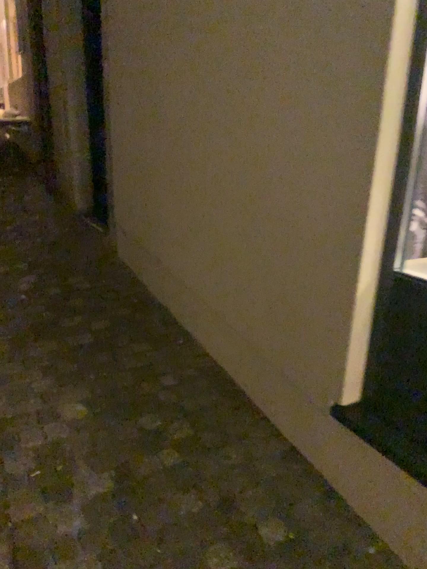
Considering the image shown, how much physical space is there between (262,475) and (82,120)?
149 inches

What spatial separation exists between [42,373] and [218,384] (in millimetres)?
796

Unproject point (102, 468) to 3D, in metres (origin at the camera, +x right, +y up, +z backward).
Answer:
(-0.39, -0.67, -1.67)

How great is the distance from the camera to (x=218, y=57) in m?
1.96

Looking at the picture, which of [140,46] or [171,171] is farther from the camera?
[140,46]

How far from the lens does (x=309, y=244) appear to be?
1597 mm

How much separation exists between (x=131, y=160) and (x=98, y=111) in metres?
1.59

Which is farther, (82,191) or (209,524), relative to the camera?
(82,191)

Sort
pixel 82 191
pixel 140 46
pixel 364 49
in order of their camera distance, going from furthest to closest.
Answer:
1. pixel 82 191
2. pixel 140 46
3. pixel 364 49

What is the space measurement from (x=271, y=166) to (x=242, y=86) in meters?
0.36

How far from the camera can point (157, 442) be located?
1.80 meters

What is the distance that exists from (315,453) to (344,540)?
30 centimetres

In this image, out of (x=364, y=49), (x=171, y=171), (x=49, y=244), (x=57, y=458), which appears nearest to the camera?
(x=364, y=49)

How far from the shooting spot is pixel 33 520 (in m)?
1.47

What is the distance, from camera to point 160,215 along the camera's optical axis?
2.71 m

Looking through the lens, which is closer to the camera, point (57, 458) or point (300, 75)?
point (300, 75)

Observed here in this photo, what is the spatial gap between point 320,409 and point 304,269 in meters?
0.48

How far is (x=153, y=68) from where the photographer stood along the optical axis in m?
2.55

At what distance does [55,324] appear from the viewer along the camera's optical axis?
257 centimetres

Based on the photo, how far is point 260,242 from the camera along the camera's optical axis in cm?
186

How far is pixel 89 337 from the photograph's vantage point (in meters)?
2.46

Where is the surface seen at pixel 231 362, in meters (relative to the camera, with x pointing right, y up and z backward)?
(0.09, -0.38, -2.18)

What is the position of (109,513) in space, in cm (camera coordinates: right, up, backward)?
(-33, -74, -151)
